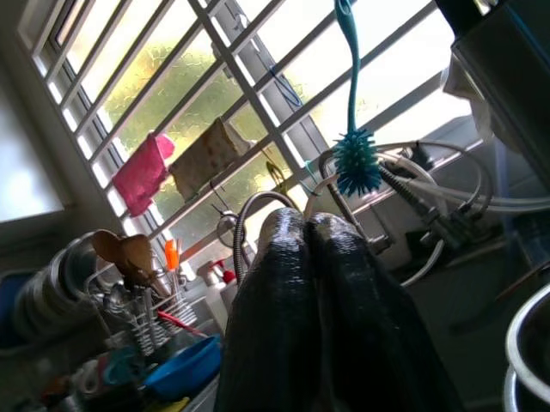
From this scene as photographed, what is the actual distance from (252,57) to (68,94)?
654 millimetres

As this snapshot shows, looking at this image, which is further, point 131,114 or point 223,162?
point 131,114

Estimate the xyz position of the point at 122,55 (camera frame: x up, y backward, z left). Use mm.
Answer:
(413, -958, 439)

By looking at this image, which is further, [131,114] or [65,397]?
[131,114]

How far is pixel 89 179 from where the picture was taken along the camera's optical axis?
1.036 metres

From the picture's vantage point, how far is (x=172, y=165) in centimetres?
88.7

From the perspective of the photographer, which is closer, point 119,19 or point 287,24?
point 287,24

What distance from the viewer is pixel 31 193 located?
1006mm

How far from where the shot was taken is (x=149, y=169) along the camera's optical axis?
911 mm

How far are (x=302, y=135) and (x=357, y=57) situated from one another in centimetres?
26.6

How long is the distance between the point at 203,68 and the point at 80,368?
2.678 ft

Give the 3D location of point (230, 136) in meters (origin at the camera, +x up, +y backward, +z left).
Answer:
(0.150, -0.793, 0.107)

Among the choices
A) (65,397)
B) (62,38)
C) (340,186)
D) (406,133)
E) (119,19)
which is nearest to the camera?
(340,186)

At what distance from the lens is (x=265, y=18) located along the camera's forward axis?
0.693 metres

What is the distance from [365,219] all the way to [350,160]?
0.652 feet

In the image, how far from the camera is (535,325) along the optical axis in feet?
0.668

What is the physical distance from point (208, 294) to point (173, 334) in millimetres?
130

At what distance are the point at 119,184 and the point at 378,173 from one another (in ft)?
2.648

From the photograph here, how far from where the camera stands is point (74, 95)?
1.041 meters

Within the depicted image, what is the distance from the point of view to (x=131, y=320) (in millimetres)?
780

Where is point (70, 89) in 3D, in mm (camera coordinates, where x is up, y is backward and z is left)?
(338, -1026, 631)

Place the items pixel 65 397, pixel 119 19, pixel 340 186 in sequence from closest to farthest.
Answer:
pixel 340 186 < pixel 65 397 < pixel 119 19

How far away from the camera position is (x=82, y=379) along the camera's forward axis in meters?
0.815
